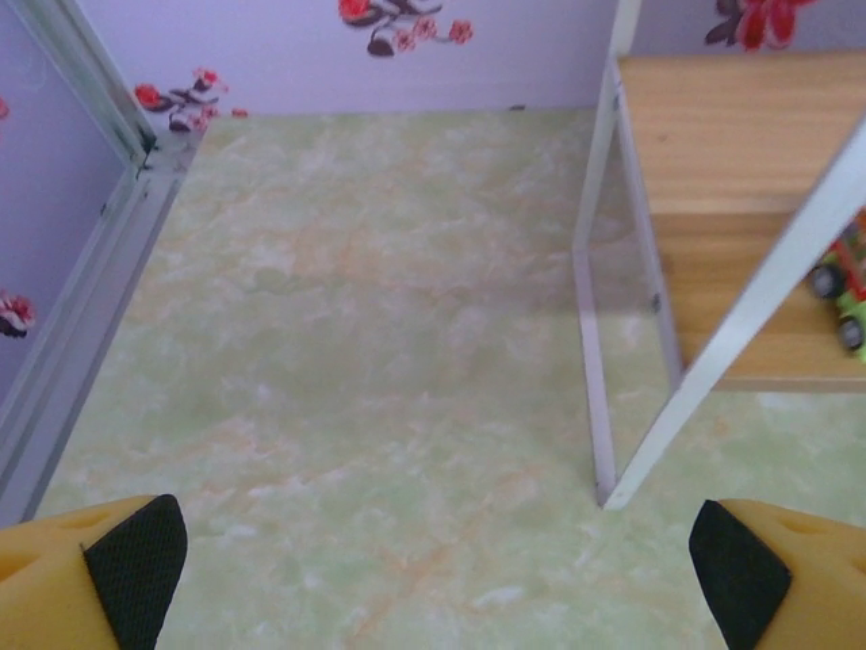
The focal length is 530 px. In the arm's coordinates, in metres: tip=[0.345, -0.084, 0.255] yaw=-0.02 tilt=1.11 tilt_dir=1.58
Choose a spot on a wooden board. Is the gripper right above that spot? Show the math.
Wooden board: pixel (738, 134)
Spot straight below the gripper: (461, 623)
Error right in the image ≈ 0.136 m
Error up in the image ≈ 0.189 m
Image right, in the arm's axes = (cos(yaw), sin(yaw)) = (cos(-0.02), sin(-0.02)) = (1.000, -0.020)
Image up, in the arm's axes = (-sin(yaw), cos(yaw)) = (0.020, 1.000)
Move = error right · image right + error up · image up = 0.136 · (1.000, -0.020) + 0.189 · (0.020, 1.000) = (0.140, 0.186) m
Target = tip + move = (0.345, -0.084) + (0.140, 0.186) = (0.485, 0.102) m
Distance to move = √(0.140² + 0.186²) = 0.233 m
Lined up (within 0.02 m)? 0.233 ≥ 0.02, so no
